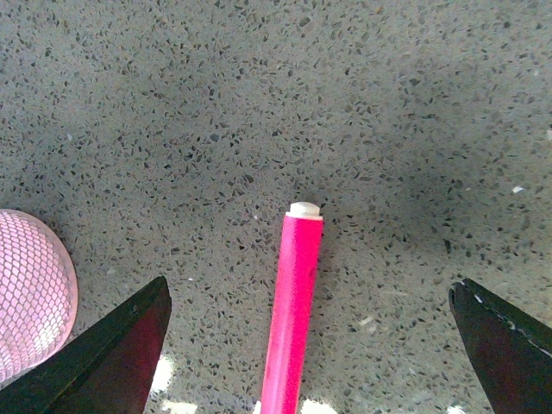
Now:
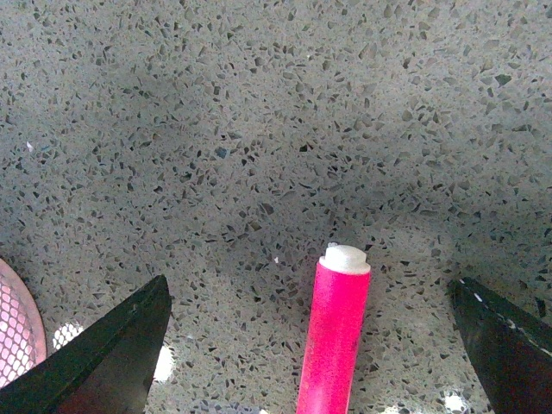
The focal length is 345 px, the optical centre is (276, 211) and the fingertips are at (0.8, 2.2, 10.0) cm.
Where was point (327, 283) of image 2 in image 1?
[291, 228]
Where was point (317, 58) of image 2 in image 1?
[284, 68]
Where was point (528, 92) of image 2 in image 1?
[431, 91]
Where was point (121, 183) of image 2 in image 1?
[139, 162]
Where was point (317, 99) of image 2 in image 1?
[284, 98]
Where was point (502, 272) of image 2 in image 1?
[419, 221]
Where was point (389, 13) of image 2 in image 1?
[334, 36]
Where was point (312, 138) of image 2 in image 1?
[281, 126]
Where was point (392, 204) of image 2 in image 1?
[339, 173]
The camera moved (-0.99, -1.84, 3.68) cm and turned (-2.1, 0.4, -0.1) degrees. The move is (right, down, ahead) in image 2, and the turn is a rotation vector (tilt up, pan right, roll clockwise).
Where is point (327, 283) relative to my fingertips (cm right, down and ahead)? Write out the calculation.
Same point in image 1: (291, 228)
Lens distortion: small
Without the rotation = (291, 228) rotated by (2.1, -0.4, 0.1) degrees = (289, 215)
Shift in y = 215 − 283 = -68 px
Pixels from centre = 215 − 211 = 4 px
Depth = (focal length × move down − pixels from centre × move ahead) / shift = (345 × (-1.84) − 4 × 3.68) / (-68) = (-634.8 − 14.72) / (-68) = -649.52 / (-68) = 9.6 cm
Right of the camera = (x − centre x) × depth / focal length = (327 − 276) × 9.6 / 345 = 1.4 cm
Down from the camera = (y − centre y) × depth / focal length = (283 − 211) × 9.6 / 345 = 2.0 cm
Offset = (right, down, depth) − fingertips = (1.4, 2.0, 9.6) − (0.8, 2.2, 10.0) = (0.6, -0.2, -0.4) cm
Would the fingertips close on that exact spot? yes
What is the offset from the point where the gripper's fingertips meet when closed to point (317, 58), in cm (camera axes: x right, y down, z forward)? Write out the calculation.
Same point in image 1: (284, 68)
Lens distortion: small
Without the rotation = (284, 68) rotated by (2.1, -0.4, 0.1) degrees = (282, 53)
Shift in x = 282 − 317 = -35 px
Pixels from centre = 282 − 276 = 6 px
Depth = (focal length × move right − pixels from centre × move ahead) / shift = (345 × (-0.99) − 6 × 3.68) / (-35) = (-341.55 − 22.08) / (-35) = -363.63 / (-35) = 10.4 cm
Right of the camera = (x − centre x) × depth / focal length = (317 − 276) × 10.4 / 345 = 1.2 cm
Down from the camera = (y − centre y) × depth / focal length = (58 − 211) × 10.4 / 345 = -4.6 cm
Offset = (right, down, depth) − fingertips = (1.2, -4.6, 10.4) − (0.8, 2.2, 10.0) = (0.4, -6.8, 0.4) cm
Would the fingertips close on that exact spot? no
